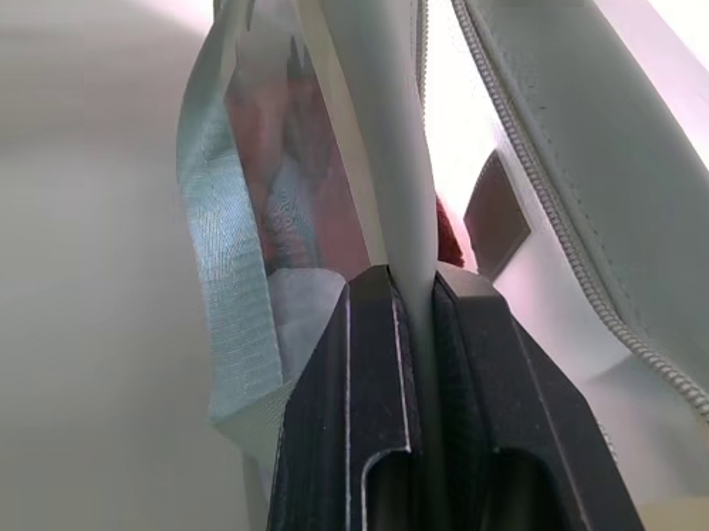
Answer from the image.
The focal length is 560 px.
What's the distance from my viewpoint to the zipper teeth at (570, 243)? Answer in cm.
10.6

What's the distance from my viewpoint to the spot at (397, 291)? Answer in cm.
8.1

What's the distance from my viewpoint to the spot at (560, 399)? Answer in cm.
6.3

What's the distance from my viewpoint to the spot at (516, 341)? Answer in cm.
7.0

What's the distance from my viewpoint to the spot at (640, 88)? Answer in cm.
11.9

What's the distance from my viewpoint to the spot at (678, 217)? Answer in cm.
10.9

